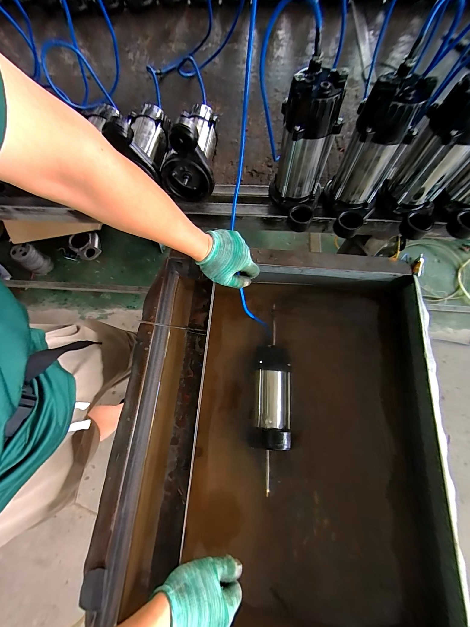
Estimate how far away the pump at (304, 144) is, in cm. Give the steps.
Edges: (341, 69), (290, 228)
Real size ~ 33.8 cm
Size in the image = sqrt((341 - 290)**2 + (228 - 69)**2) = 167 px
Focal length ~ 240 px
Depth = focal length * real size / size in the image = 240 * 33.8 / 167 = 48.6 cm
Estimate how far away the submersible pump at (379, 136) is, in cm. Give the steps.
Edges: (411, 67), (334, 222)
Real size ~ 34.5 cm
Size in the image = sqrt((411 - 334)**2 + (222 - 67)**2) = 173 px
Depth = focal length * real size / size in the image = 240 * 34.5 / 173 = 47.9 cm
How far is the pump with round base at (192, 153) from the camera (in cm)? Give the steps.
Edges: (197, 103), (190, 202)
Real size ~ 23.9 cm
Size in the image = sqrt((197 - 190)**2 + (202 - 103)**2) = 99 px
Depth = focal length * real size / size in the image = 240 * 23.9 / 99 = 57.9 cm
